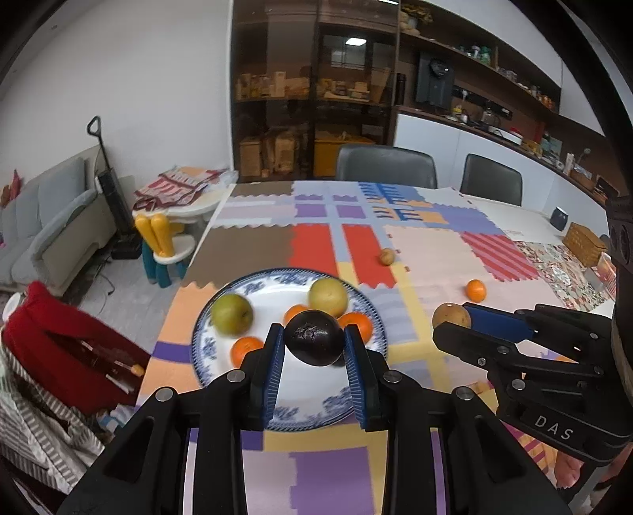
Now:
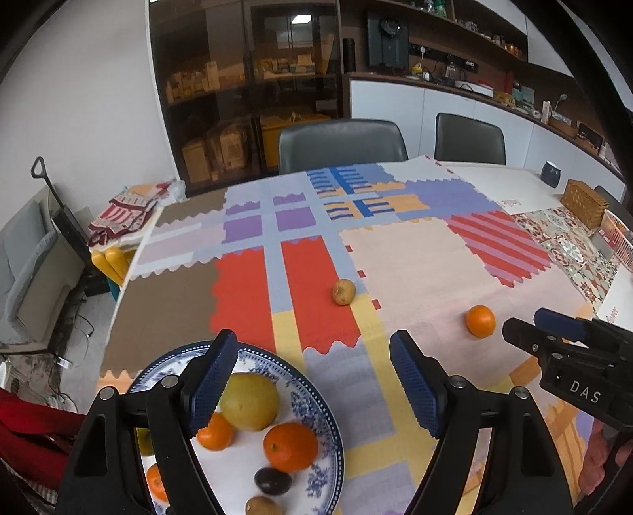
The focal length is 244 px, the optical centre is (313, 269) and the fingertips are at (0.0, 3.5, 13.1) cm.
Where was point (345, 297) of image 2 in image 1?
[388, 260]
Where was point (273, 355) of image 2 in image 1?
[341, 280]
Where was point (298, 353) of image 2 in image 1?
[356, 285]
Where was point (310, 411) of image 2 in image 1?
[366, 313]
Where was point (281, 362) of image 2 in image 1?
[346, 285]
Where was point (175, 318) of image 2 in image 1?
[259, 255]
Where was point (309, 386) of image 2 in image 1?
[366, 299]
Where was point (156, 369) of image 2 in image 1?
[246, 281]
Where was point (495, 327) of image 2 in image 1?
[485, 296]
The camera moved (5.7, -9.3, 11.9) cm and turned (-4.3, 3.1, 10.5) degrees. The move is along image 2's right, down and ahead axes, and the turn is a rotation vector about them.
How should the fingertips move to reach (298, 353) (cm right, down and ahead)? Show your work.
Match in image 1: (356, 285)
Lens distortion: small
With the camera's turn undone = (356, 285) rotated by (4.3, -3.1, -10.5) degrees = (343, 260)
Parallax in y = 260 − 353 = -93 px
Pixels from centre = 260 − 269 = -9 px
Depth = (focal length × move down − pixels from centre × move ahead) ÷ parallax = (244 × (-9.3) − (-9) × 11.9) ÷ (-93) = (-2269.2 − (-107.1)) ÷ (-93) = -2162.1 ÷ (-93) = 23.2 cm
Right of the camera ≈ -1.5 cm
Down from the camera ≈ 8.4 cm
From the fingertips = (right, down, depth) − fingertips = (-1.5, 8.4, 23.2) − (0.0, 3.5, 13.1) = (-1.5, 4.9, 10.1) cm
Is that point where the fingertips would close? no
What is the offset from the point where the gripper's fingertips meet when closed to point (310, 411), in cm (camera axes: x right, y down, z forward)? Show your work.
Match in image 1: (366, 313)
Lens distortion: too large to triangulate
Estimated depth ≈ 17.3 cm
Right of the camera ≈ -0.3 cm
Down from the camera ≈ 11.5 cm
From the fingertips = (right, down, depth) − fingertips = (-0.3, 11.5, 17.3) − (0.0, 3.5, 13.1) = (-0.3, 8.0, 4.2) cm
Is that point where the fingertips would close? no
